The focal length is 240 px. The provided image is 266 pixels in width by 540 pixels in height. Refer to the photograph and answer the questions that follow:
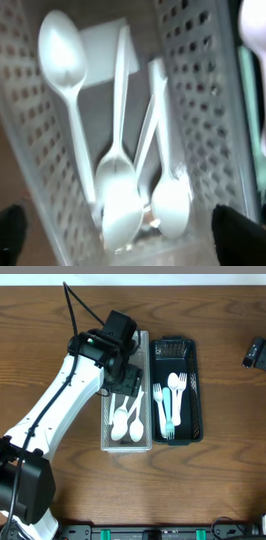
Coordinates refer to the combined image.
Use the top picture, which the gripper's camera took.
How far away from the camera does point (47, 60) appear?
0.18 metres

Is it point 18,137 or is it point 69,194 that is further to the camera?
point 69,194

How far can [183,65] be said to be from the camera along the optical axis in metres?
0.18

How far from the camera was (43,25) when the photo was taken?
0.565ft

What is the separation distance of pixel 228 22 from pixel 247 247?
0.10m

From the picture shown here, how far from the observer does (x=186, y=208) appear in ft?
0.78

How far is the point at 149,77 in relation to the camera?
21.2cm

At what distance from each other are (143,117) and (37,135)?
0.10 m

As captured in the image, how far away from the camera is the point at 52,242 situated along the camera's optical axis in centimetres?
14.1

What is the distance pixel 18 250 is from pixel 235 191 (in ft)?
0.44

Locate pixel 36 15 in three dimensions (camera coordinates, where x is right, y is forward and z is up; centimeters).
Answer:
(-7.9, 18.9, 9.5)

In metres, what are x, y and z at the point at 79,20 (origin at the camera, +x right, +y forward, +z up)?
(-0.044, 0.194, 0.093)

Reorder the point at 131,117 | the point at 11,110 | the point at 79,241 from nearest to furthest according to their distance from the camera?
the point at 11,110, the point at 79,241, the point at 131,117

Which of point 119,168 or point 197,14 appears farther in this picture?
point 119,168

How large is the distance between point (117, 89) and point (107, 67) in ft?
0.07

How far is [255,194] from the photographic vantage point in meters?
0.15

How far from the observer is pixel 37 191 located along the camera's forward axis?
131 millimetres
